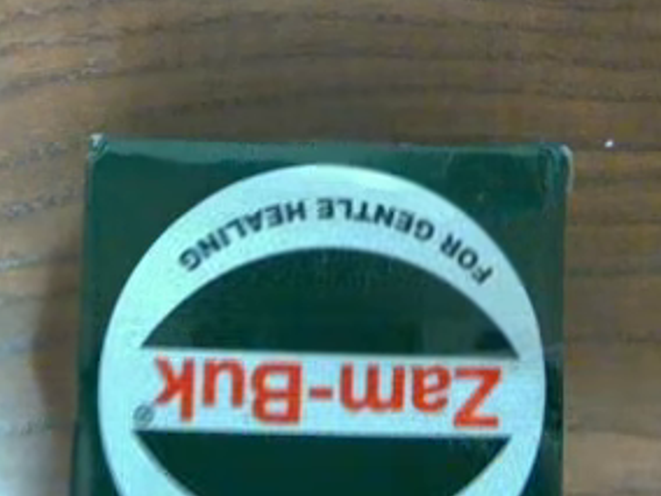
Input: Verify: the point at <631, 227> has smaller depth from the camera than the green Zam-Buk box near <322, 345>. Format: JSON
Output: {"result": false}
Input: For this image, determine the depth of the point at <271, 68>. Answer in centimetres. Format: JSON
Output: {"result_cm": 12.0}
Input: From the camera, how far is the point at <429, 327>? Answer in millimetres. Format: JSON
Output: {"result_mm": 96}
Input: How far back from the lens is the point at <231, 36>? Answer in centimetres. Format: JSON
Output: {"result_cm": 11.9}
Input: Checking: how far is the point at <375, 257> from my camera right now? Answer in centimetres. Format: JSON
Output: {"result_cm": 9.6}
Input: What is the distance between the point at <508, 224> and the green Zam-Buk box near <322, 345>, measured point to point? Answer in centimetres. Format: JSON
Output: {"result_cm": 2.8}
